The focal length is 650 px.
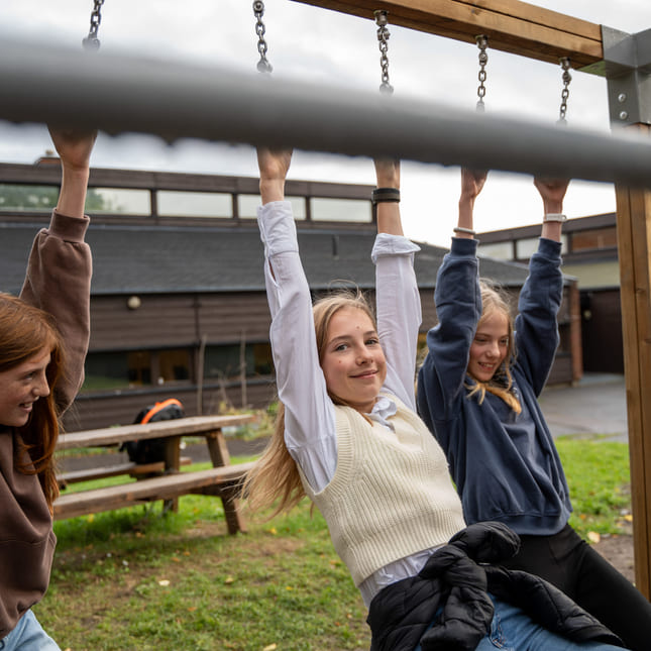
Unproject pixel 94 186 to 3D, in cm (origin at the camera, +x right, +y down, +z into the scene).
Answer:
(-572, -345, 1619)

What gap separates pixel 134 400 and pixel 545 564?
39.2 ft

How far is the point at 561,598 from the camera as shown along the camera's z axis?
167 centimetres

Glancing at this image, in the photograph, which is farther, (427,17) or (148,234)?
(148,234)

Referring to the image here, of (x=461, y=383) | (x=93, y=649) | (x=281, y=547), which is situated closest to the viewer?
(x=461, y=383)

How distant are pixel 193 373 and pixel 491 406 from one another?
40.0 ft

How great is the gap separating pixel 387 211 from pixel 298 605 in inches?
97.1

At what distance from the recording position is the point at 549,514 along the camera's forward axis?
2.13 meters

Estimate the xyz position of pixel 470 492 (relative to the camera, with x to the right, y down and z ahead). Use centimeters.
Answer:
(48, 54, 214)

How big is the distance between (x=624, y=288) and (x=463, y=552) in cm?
161

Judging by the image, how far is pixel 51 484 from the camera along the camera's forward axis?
1668 mm

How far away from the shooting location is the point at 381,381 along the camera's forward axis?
1.96m

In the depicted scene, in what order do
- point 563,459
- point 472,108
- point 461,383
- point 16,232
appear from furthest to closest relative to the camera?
point 16,232
point 563,459
point 461,383
point 472,108

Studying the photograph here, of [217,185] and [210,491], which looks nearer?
[210,491]

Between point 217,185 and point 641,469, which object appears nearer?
point 641,469

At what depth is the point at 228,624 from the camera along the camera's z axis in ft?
11.2

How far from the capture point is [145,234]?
16578 mm

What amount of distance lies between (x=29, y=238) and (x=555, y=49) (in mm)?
14922

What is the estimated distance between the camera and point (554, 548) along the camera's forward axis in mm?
2102

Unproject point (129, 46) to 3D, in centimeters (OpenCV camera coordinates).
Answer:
(-8, -12, 28)

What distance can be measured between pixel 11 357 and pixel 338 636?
8.05ft

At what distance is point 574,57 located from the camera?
2.59 m

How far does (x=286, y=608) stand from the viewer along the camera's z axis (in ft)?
11.8
